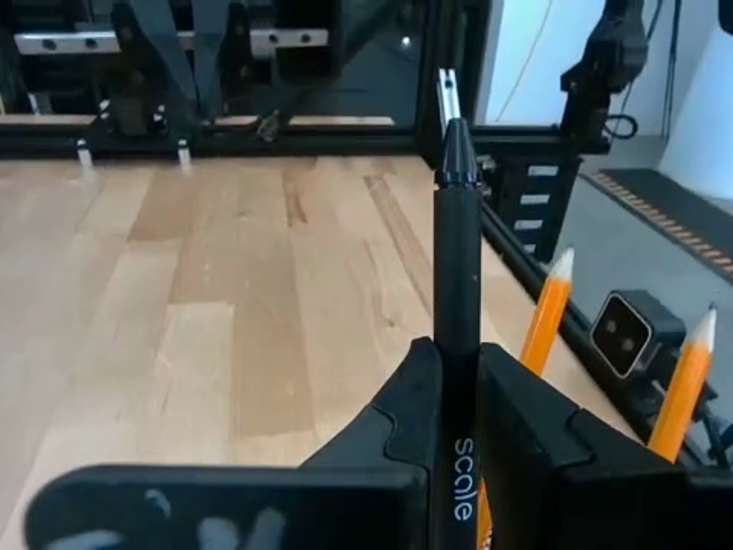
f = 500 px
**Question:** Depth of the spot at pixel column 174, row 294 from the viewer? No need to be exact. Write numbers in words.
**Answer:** thirty-nine centimetres

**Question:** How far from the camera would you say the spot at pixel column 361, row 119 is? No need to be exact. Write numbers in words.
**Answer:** sixty-nine centimetres

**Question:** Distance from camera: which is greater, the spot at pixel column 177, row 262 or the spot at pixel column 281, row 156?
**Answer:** the spot at pixel column 281, row 156

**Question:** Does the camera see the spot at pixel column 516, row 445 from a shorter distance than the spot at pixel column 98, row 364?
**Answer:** yes

